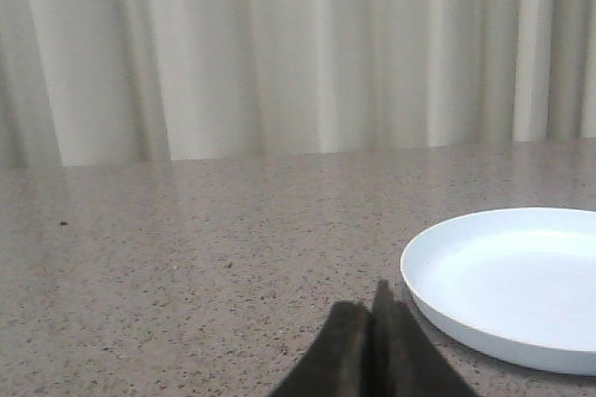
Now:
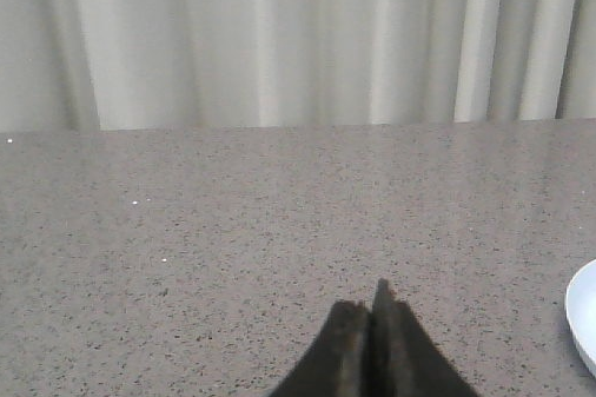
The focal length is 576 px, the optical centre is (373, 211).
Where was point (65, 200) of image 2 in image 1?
[136, 207]
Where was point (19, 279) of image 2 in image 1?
[90, 261]
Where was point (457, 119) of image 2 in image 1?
[516, 138]
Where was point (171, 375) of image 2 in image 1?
[235, 325]
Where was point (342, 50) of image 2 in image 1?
[398, 73]
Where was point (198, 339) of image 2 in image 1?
[262, 299]
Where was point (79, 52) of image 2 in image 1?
[154, 87]
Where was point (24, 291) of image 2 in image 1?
[93, 269]
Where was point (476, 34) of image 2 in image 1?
[530, 50]
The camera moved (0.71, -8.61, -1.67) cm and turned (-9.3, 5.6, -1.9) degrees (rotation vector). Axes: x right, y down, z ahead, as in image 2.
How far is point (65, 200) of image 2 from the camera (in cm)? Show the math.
Match in image 1: (136, 207)
Lens distortion: small
Corrected for the turn = (136, 207) rotated by (9.3, -5.6, 1.9) degrees = (64, 101)
Disparity in y = 101 - 200 = -99 px
Pixels from centre = 101 - 211 = -110 px
Depth = (focal length * move down - pixels from centre * move ahead) / disparity = (576 * (-8.61) - (-110) * (-1.67)) / (-99) = (-4959.36 - 183.7) / (-99) = -5143.06 / (-99) = 52.0 cm
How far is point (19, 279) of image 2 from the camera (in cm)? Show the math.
Match in image 1: (90, 261)
Lens distortion: small
Corrected for the turn = (90, 261) rotated by (9.3, -5.6, 1.9) degrees = (16, 156)
Disparity in y = 156 - 279 = -123 px
Pixels from centre = 156 - 211 = -55 px
Depth = (focal length * move down - pixels from centre * move ahead) / disparity = (576 * (-8.61) - (-55) * (-1.67)) / (-123) = (-4959.36 - 91.85) / (-123) = -5051.21 / (-123) = 41.1 cm
